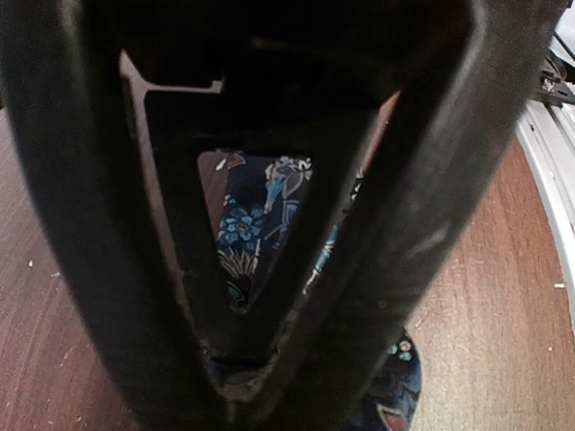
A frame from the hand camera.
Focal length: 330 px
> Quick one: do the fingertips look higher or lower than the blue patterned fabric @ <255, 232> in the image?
lower
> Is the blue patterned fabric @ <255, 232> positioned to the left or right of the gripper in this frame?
left
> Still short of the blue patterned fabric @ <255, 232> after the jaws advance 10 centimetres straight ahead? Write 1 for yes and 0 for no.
0
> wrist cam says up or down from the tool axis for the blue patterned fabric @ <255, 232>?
up
